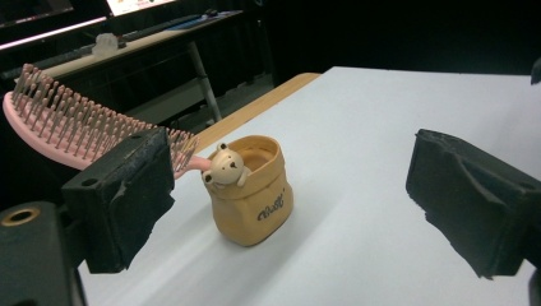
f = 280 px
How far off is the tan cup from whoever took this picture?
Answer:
Approximately 9.3 inches.
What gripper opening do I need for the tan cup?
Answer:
Approximately 2.9 inches.
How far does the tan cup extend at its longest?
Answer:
Approximately 4.1 inches.
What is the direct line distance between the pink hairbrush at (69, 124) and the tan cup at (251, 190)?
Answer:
Approximately 5.5 inches.
